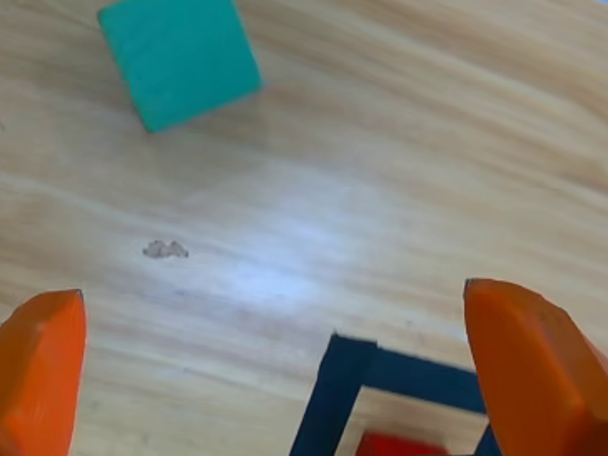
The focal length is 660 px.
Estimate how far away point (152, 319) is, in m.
0.27
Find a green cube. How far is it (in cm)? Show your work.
Pixel: (176, 34)
Edge pixels: (123, 74), (241, 23)
Size in the image = √((241 - 123)² + (74 - 23)²) = 129 px
Real size ≈ 3.9 cm
Distance from the camera = focal length · real size / size in the image = 660 · 3.9 / 129 = 20.0 cm
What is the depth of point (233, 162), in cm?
25.3
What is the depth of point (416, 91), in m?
0.25
